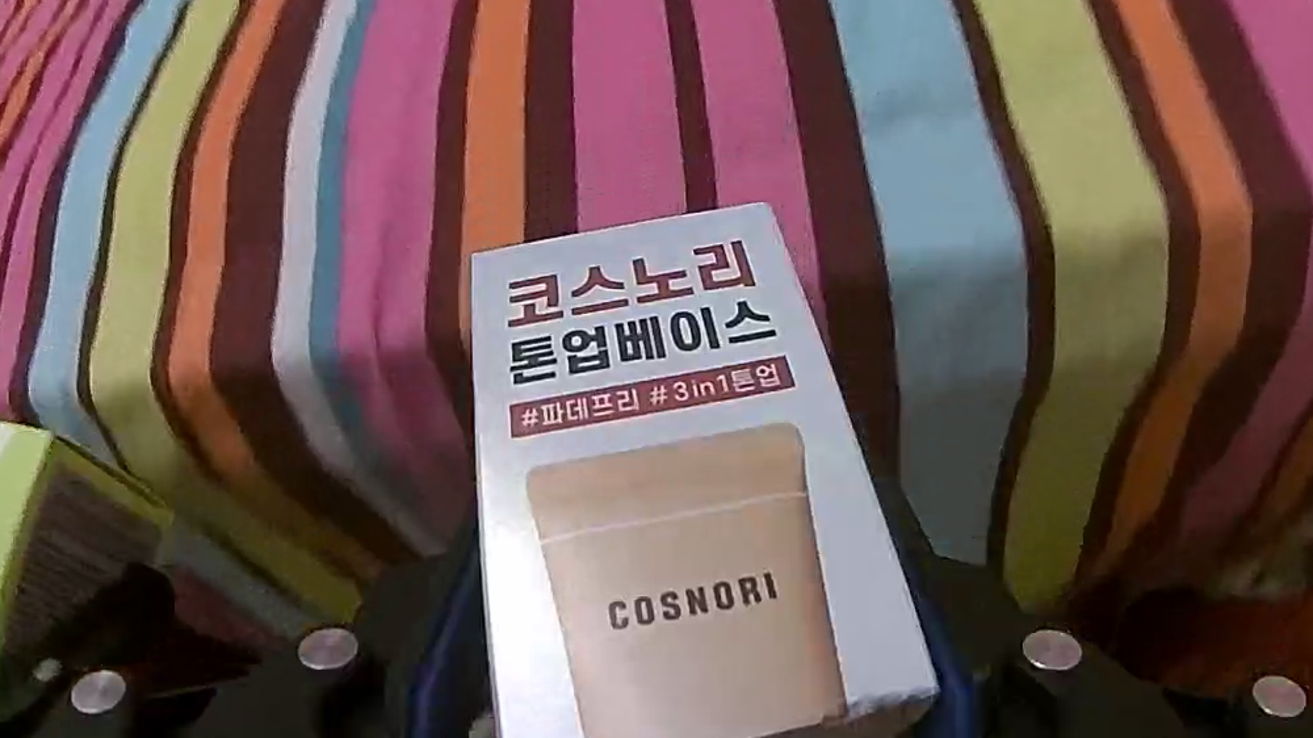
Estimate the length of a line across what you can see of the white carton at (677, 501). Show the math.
Physical size ≈ 4.6 cm
Edges: (480, 537), (867, 468)
Apparent size = sqrt((867 - 480)^2 + (537 - 468)^2) = 393 px
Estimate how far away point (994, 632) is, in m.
0.08
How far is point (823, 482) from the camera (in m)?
0.09
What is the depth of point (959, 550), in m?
0.25
